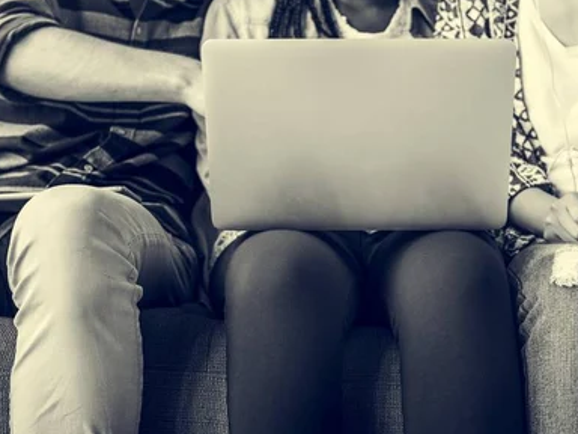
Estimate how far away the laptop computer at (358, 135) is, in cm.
233.7
